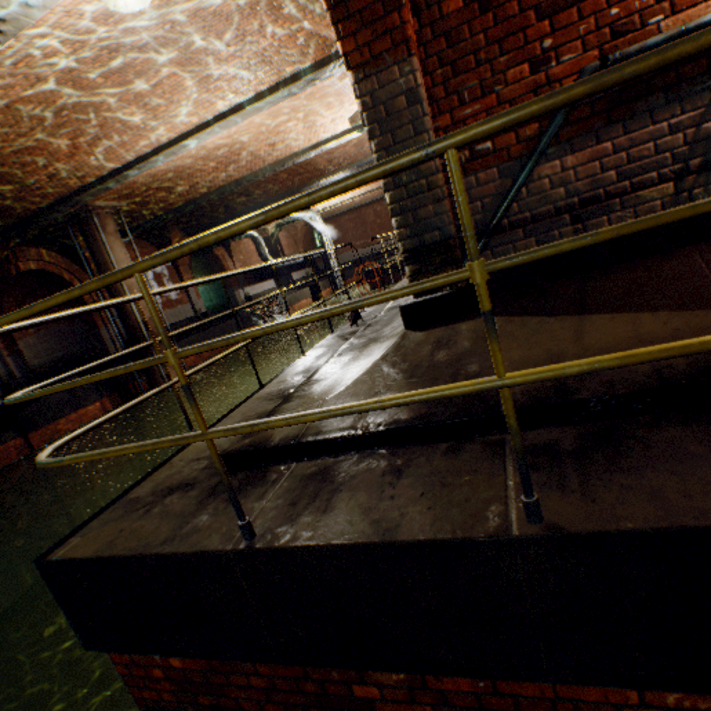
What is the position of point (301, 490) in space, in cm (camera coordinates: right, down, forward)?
(-29, 73, 234)

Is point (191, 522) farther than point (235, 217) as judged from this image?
No

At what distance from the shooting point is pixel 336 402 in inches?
124

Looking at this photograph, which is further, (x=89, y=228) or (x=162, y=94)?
(x=89, y=228)

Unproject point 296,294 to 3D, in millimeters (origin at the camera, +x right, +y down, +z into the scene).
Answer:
(-3856, -3813, 28437)

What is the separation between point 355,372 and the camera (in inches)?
145

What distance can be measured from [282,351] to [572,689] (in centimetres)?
2456

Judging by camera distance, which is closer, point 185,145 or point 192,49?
point 192,49

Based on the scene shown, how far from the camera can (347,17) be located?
3092 mm

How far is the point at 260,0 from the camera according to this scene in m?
6.47

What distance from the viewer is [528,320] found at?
3.10m

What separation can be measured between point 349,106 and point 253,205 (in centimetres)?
893

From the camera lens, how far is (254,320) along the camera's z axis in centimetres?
2315

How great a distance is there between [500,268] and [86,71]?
7.89m

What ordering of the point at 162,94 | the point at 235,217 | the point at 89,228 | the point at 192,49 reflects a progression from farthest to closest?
1. the point at 235,217
2. the point at 89,228
3. the point at 162,94
4. the point at 192,49

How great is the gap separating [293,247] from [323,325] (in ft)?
25.0

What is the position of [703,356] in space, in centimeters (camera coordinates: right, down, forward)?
(167, 1, 220)

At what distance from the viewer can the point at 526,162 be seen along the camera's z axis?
318cm

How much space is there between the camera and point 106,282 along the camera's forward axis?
1798 millimetres

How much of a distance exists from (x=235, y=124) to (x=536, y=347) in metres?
8.78

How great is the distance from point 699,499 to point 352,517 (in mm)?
1268

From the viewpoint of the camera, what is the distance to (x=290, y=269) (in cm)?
3375

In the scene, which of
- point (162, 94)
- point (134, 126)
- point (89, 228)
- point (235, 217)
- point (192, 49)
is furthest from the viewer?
point (235, 217)
